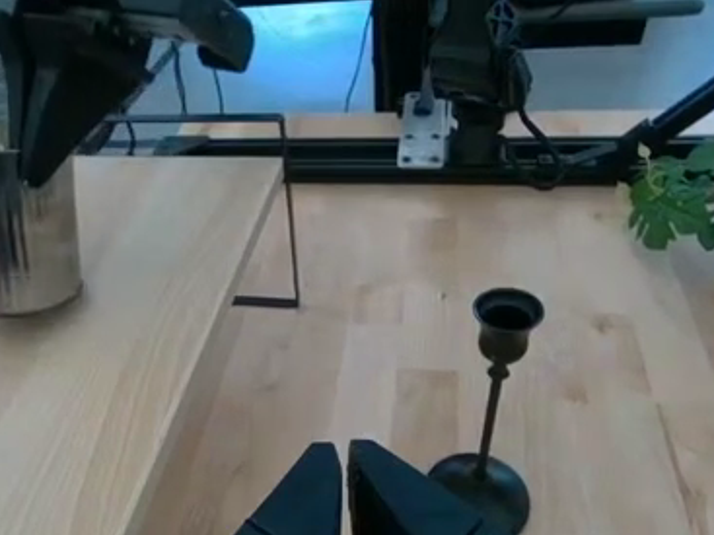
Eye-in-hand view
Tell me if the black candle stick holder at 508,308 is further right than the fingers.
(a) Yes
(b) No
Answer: (a) Yes
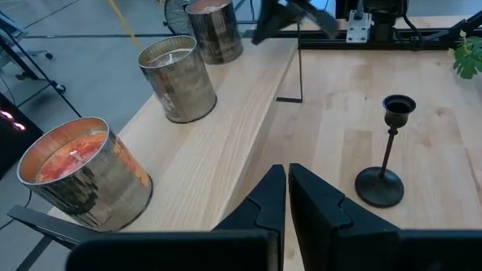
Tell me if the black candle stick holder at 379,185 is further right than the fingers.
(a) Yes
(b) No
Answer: (a) Yes
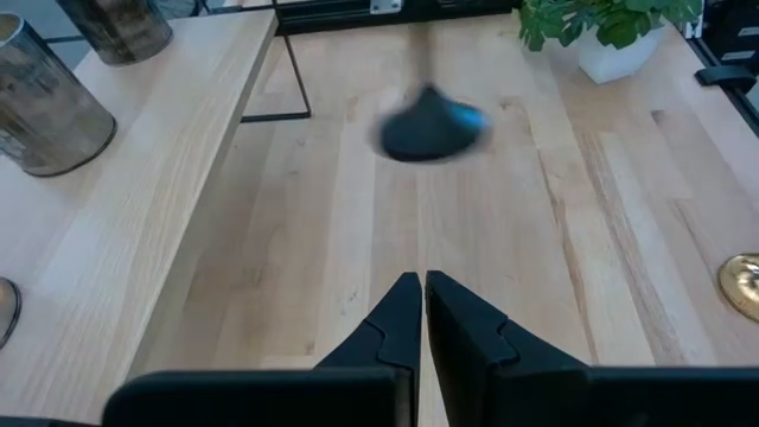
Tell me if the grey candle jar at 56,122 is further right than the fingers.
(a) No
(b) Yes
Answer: (a) No
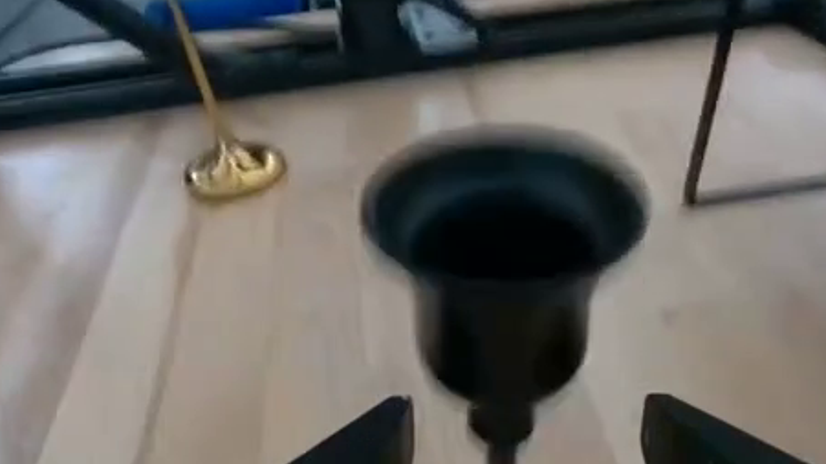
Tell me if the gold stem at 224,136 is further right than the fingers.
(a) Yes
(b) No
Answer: (b) No
